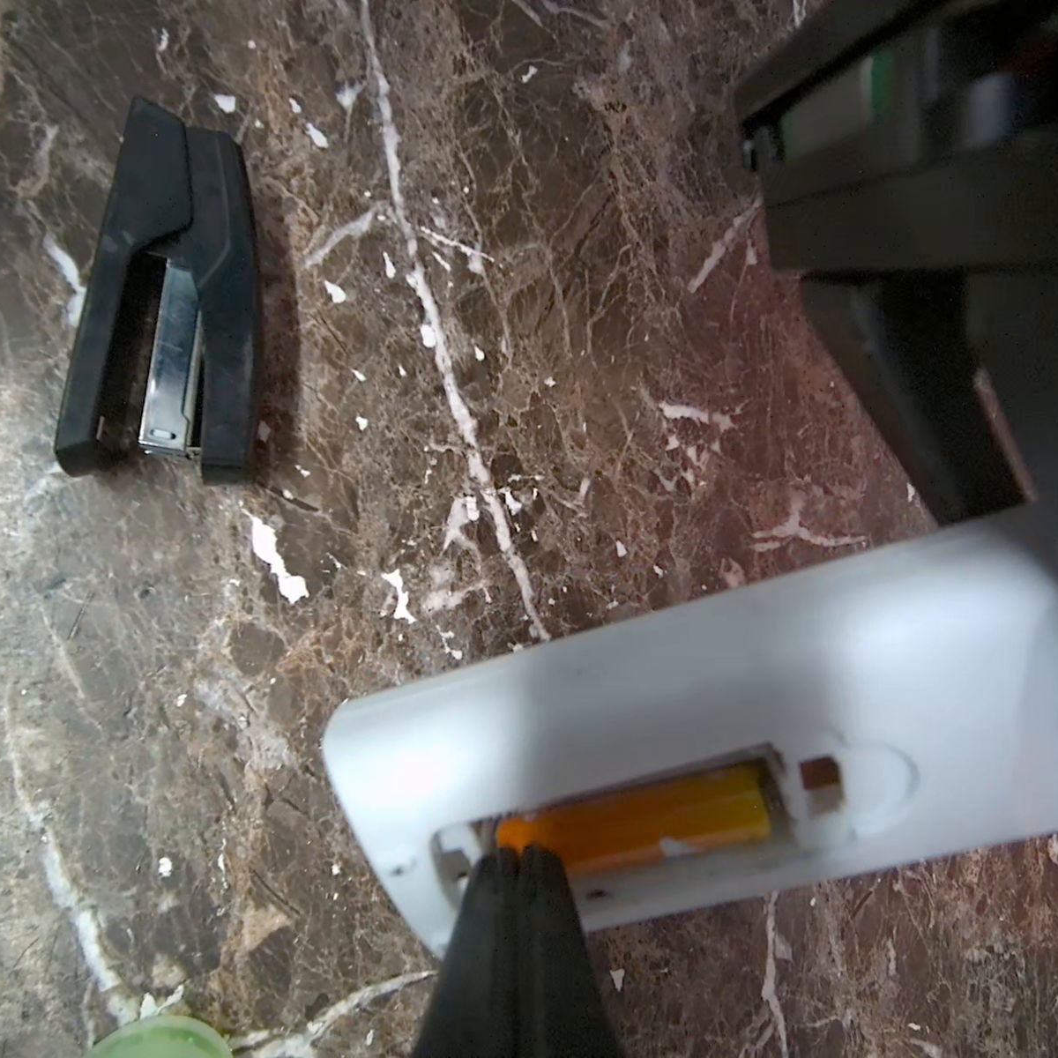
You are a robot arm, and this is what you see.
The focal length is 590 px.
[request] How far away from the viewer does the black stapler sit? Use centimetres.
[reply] The camera is separated from the black stapler by 17.9 centimetres.
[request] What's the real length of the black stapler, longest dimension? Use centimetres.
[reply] At full length, the black stapler measures close to 9.3 centimetres.
